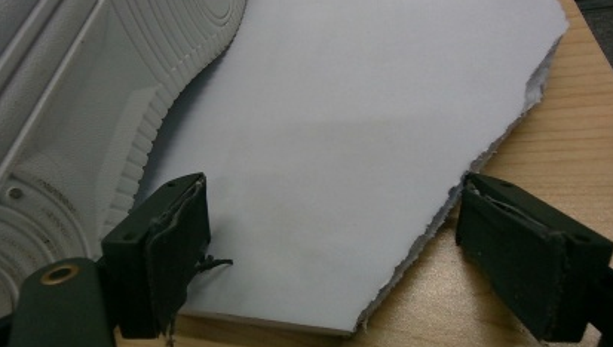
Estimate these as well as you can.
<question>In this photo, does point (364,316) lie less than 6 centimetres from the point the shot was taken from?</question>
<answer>no</answer>
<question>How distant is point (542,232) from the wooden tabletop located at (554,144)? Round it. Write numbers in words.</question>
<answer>seven centimetres</answer>
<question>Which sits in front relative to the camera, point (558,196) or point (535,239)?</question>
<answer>point (535,239)</answer>
